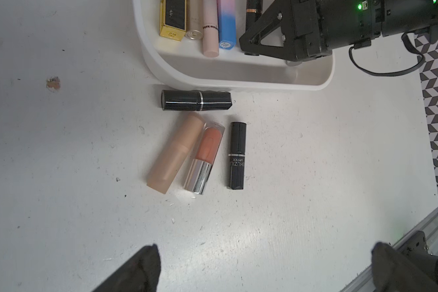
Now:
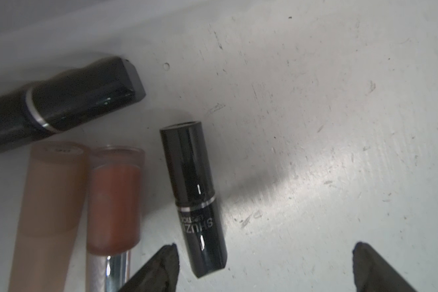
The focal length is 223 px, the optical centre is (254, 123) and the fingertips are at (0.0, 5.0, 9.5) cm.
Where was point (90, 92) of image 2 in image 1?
[220, 98]
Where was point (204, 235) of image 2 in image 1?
[240, 168]
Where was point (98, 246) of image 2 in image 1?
[201, 158]
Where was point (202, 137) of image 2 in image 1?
[245, 130]
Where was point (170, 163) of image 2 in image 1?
[232, 135]
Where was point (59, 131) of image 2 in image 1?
[201, 110]
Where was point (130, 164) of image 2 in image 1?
[219, 130]
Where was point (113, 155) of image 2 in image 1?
[214, 125]
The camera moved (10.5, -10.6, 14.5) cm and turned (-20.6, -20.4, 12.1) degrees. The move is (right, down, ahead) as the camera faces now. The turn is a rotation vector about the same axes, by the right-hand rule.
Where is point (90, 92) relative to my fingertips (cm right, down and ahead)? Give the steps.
In image 1: (220, 98)
Lens distortion: small
Without the rotation = (220, 98) rotated by (20.6, 20.4, -12.1) degrees = (287, 9)
Parallax in x = 287 - 90 = 197 px
Pixels from centre = 287 - 254 = 33 px
Depth = (focal length × move right - pixels from centre × move ahead) / parallax = (223 × 10.5 - 33 × 14.5) / 197 = (2341.5 - 478.5) / 197 = 1863 / 197 = 9.5 cm
Right of the camera = (x - centre x) × depth / focal length = (90 - 254) × 9.5 / 223 = -7.0 cm
Down from the camera = (y - centre y) × depth / focal length = (92 - 123) × 9.5 / 223 = -1.3 cm
From the fingertips = (right, down, depth) - fingertips = (-7.0, -1.3, 9.5) - (0.0, 5.0, 9.5) = (-7.0, -6.3, 0.0) cm
Between the fingers? no
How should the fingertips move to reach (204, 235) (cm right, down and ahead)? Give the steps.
In image 1: (240, 168)
Lens distortion: small
Without the rotation = (240, 168) rotated by (20.6, 20.4, -12.1) degrees = (323, 80)
Parallax in y = 80 - 235 = -155 px
Pixels from centre = 80 - 123 = -43 px
Depth = (focal length × move down - pixels from centre × move ahead) / parallax = (223 × (-10.6) - (-43) × 14.5) / (-155) = (-2363.8 - (-623.5)) / (-155) = -1740.3 / (-155) = 11.2 cm
Right of the camera ≈ -2.5 cm
Down from the camera ≈ 5.3 cm
From the fingertips = (right, down, depth) - fingertips = (-2.5, 5.3, 11.2) - (0.0, 5.0, 9.5) = (-2.5, 0.3, 1.7) cm
Between the fingers? maybe
